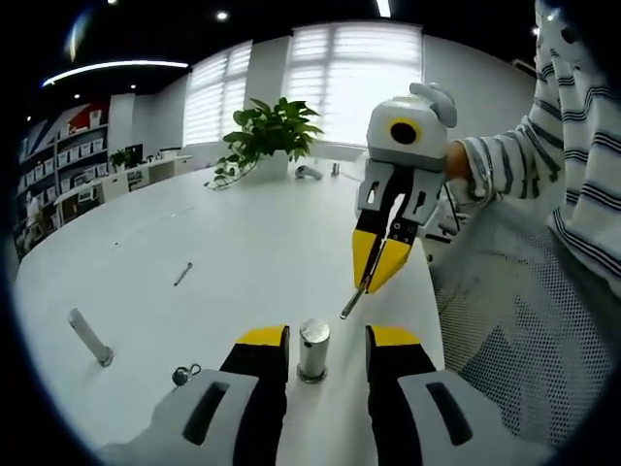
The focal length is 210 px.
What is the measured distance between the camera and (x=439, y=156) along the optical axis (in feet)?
0.492

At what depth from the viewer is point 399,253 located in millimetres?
154

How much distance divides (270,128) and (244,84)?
2.687 metres

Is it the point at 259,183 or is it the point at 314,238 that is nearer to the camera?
the point at 314,238

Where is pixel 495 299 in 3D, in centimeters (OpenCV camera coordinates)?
(21.4, 7.8, 18.2)

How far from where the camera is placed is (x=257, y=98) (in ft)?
7.543

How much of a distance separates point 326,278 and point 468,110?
8.334 ft

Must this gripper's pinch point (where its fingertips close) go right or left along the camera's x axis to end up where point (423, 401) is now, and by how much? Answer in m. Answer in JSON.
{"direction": "right", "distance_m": 0.028}

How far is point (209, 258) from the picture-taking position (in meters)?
0.284

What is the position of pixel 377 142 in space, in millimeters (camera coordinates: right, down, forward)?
(49, -87, 169)

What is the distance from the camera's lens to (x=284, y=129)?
0.720 meters

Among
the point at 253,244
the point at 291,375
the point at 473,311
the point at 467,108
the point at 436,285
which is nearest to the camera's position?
the point at 291,375

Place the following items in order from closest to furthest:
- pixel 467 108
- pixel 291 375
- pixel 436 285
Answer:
1. pixel 291 375
2. pixel 436 285
3. pixel 467 108

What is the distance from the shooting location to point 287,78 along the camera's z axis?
2.081 m

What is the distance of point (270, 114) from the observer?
28.47 inches

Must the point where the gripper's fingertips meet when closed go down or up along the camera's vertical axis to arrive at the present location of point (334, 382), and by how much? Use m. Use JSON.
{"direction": "down", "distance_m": 0.064}

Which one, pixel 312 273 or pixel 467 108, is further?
pixel 467 108

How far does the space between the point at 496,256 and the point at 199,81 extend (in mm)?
4512

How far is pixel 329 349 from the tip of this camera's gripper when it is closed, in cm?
7.6

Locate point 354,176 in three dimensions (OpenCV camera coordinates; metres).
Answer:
(0.162, -0.325, 1.058)

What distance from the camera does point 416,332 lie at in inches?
7.67

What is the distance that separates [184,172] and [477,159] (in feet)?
11.283

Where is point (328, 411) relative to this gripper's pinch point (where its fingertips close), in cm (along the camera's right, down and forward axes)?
(0.0, 7.6, 0.2)

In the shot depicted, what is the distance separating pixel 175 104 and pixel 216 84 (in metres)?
1.371

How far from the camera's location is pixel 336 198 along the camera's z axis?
25.01 inches

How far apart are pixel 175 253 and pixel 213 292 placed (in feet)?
0.445
